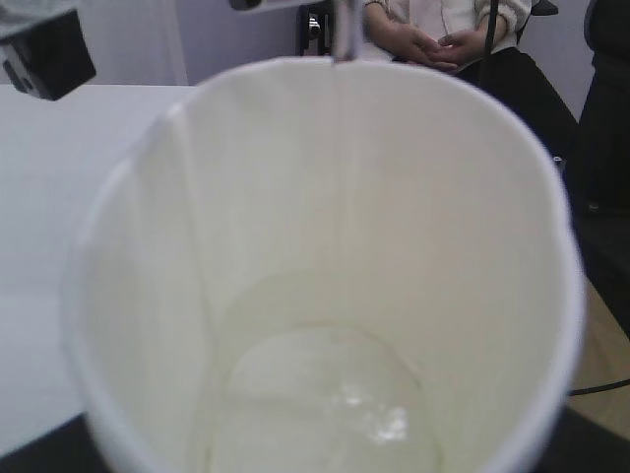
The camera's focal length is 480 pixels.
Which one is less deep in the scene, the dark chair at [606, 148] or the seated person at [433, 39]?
It's the dark chair.

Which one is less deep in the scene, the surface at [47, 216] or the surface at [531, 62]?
It's the surface at [47, 216].

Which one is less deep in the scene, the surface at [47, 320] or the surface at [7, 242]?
It's the surface at [47, 320].

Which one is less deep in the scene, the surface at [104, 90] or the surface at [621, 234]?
It's the surface at [621, 234].

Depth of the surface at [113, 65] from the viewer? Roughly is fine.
Roughly 99 cm from the viewpoint.

